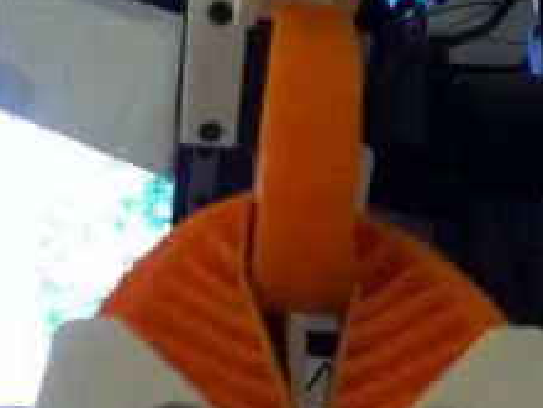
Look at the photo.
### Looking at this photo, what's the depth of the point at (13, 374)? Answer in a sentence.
Relative to the camera, the point at (13, 374) sits at a depth of 2723 mm.

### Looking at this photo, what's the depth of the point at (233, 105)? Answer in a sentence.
Relative to the camera, the point at (233, 105) sits at a depth of 293 mm.

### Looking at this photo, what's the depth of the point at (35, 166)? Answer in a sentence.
Relative to the camera, the point at (35, 166) sits at a depth of 3069 mm.

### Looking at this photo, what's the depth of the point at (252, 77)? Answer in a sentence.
Relative to the camera, the point at (252, 77) sits at a depth of 289 mm.

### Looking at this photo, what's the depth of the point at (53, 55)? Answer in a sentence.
Relative to the camera, the point at (53, 55) sits at a depth of 340 mm.

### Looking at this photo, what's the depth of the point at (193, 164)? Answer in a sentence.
Relative to the camera, the point at (193, 164) sits at a depth of 314 mm.

